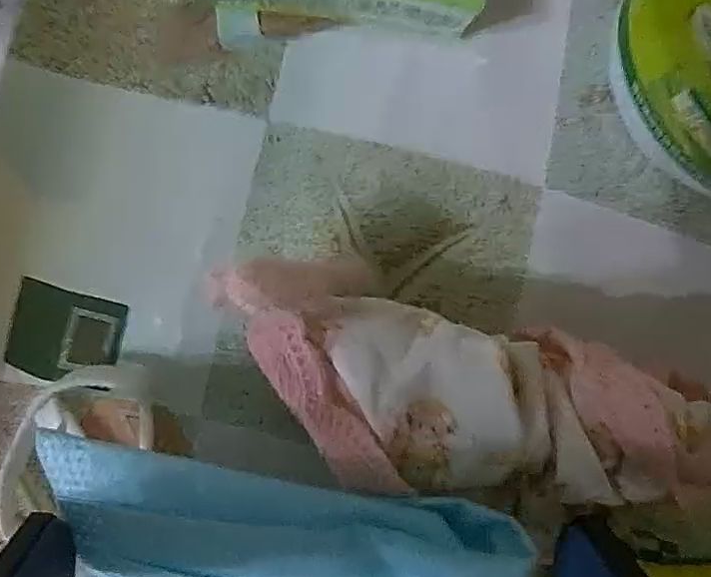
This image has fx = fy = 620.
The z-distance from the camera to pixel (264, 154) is 127 mm.
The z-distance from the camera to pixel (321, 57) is 127 mm.
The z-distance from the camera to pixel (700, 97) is 93 mm.
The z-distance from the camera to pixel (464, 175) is 128 mm.
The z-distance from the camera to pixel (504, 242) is 128 mm.
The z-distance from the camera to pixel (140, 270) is 122 mm.
